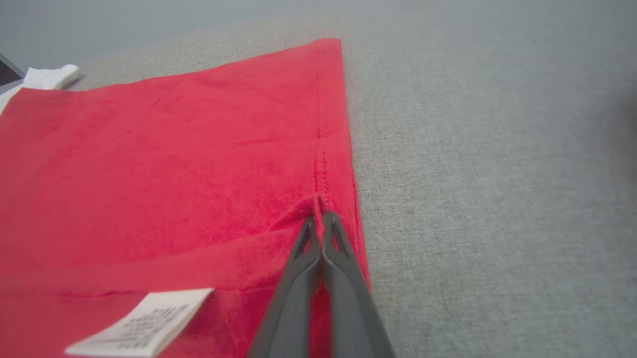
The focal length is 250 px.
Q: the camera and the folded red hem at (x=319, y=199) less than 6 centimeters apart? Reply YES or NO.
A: NO
